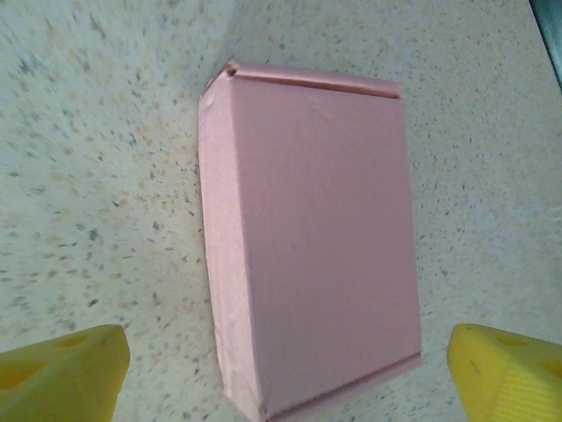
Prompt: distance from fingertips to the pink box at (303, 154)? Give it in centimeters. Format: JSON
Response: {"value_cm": 8.6}

